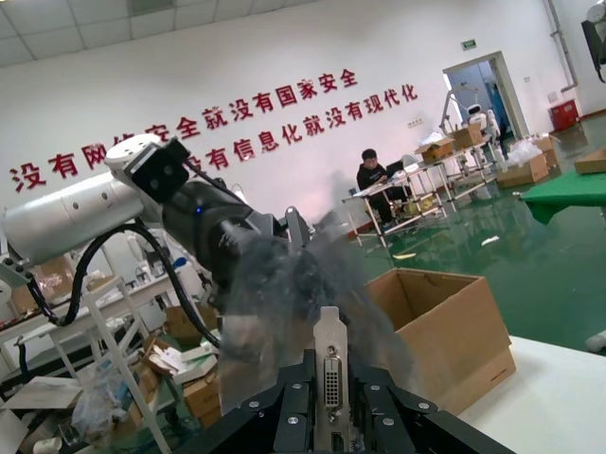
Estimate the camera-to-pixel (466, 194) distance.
Approx. 5.18 metres
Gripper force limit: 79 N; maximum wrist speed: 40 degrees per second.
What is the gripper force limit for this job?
79 N
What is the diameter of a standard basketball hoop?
18 inches (about 46 cm)
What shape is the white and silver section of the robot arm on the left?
Roughly cylindrical
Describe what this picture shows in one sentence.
A robot gripper holds a metal bracket with a video port in a workshop, with another robot arm, clear plastic, cardboard boxes and a person seated at a table in view.
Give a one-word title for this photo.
Robotics
